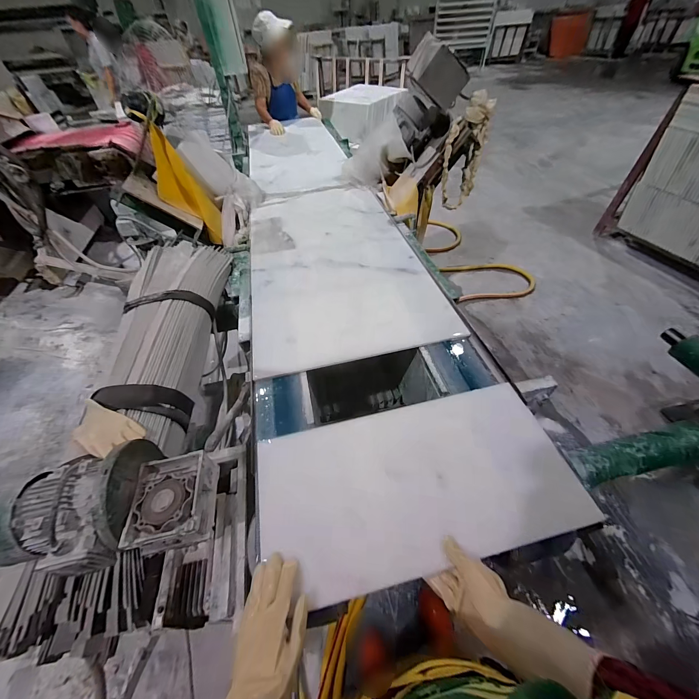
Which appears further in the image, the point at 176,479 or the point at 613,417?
the point at 613,417

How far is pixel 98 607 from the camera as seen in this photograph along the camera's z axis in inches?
24.02

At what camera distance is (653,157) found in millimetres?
1897

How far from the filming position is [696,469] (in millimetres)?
1257

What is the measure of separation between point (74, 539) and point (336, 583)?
443 mm

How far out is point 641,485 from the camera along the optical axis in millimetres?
1204

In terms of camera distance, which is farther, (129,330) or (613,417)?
(613,417)

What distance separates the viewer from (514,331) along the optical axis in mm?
1803

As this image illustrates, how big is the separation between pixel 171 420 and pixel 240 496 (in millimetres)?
366

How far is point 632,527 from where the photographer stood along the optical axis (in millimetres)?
1151

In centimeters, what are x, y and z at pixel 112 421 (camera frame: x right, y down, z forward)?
(-61.2, 18.6, 76.3)

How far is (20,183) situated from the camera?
1854mm

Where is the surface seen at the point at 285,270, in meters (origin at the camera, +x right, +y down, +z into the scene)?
(-0.231, -0.285, 1.064)

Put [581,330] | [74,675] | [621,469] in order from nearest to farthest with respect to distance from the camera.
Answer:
[621,469] < [74,675] < [581,330]

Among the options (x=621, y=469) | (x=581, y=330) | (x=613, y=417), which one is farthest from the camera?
(x=581, y=330)

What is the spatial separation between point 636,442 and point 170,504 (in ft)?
3.348

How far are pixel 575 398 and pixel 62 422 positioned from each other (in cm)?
270.4

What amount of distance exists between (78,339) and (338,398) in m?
1.845

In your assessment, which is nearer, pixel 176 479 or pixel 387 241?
pixel 176 479

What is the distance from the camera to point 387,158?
140.6 cm

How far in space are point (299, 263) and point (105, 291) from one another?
1975mm

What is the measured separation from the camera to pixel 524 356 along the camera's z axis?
68.58 inches

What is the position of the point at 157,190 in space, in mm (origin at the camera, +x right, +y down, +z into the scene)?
(-787, -654, 1212)
